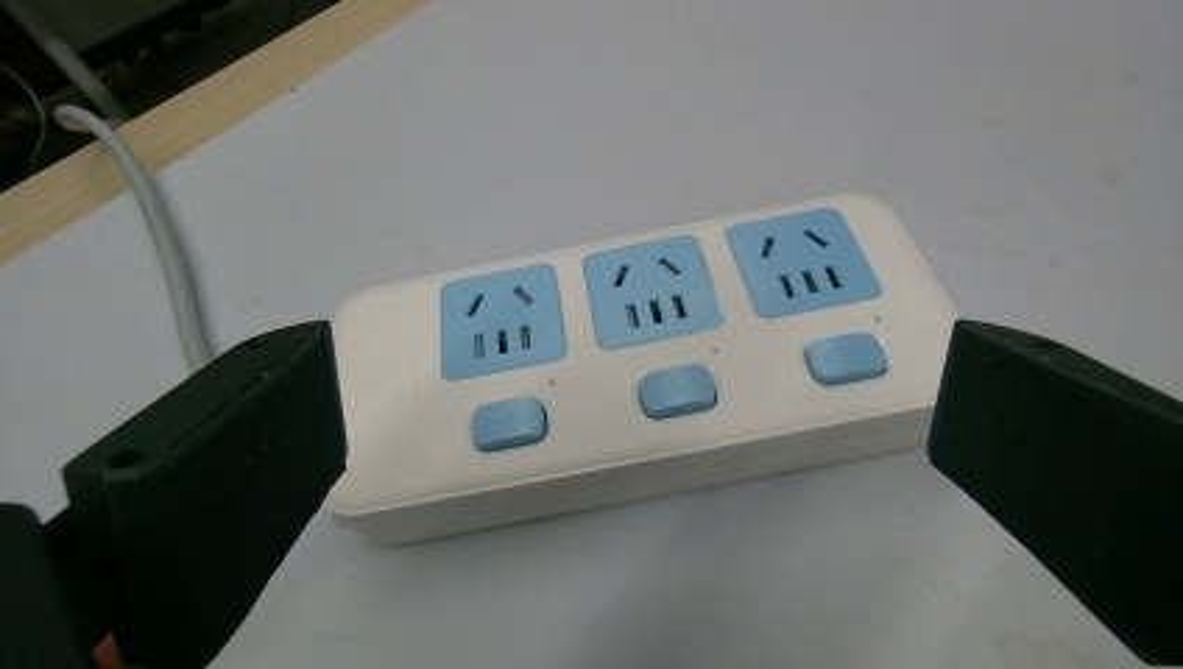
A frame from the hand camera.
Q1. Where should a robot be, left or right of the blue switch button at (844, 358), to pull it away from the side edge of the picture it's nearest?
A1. left

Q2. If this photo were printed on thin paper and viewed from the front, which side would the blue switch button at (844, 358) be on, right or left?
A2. right

